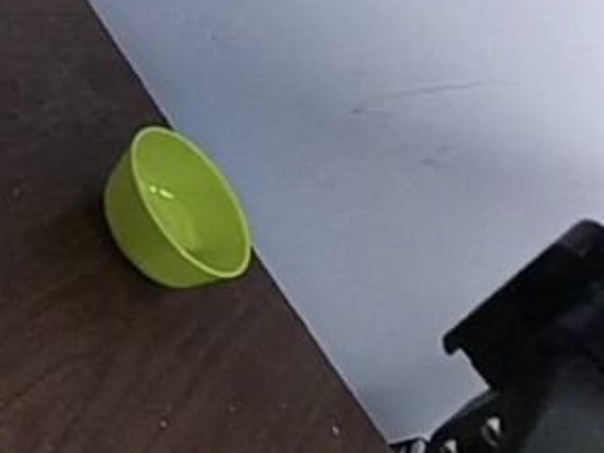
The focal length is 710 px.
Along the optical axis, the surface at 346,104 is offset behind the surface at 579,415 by 51.4 centimeters.
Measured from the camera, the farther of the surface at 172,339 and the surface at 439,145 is the surface at 439,145.
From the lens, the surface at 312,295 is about 68.5 centimeters away.
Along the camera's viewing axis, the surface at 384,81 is 62.4 centimeters out.
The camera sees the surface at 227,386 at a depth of 48.1 centimeters.
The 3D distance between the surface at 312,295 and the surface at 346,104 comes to 18.5 centimeters.
